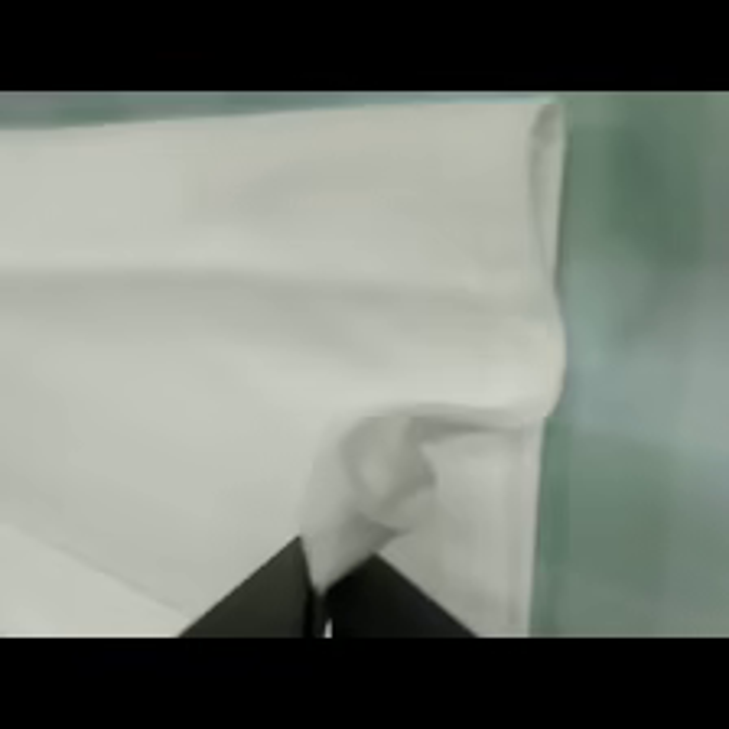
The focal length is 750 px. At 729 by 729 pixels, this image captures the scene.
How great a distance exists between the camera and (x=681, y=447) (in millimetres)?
173

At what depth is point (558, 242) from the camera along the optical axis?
0.559 ft

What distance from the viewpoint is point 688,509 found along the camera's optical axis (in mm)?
179

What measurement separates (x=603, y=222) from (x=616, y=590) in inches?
3.83

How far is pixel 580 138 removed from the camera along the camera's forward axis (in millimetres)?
157

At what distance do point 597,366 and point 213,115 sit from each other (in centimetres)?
12.3

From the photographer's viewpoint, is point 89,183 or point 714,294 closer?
point 714,294

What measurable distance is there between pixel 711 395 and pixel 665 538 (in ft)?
0.133

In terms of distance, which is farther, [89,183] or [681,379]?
[89,183]

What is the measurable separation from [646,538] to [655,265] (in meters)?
0.069

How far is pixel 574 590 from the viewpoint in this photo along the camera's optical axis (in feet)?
0.669

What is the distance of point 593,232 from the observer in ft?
0.537

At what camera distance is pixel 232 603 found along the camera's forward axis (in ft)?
0.471

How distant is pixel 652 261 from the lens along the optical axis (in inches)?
6.25

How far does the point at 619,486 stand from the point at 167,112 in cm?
16.2

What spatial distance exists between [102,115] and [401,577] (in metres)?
0.172

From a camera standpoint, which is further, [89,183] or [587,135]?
[89,183]

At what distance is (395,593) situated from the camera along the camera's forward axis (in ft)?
0.492

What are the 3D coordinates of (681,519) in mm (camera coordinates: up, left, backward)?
(-28, -88, -180)

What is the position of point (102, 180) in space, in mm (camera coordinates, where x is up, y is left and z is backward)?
(70, 66, -232)

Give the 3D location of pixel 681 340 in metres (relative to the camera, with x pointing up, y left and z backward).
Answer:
(0.014, -0.080, -0.163)
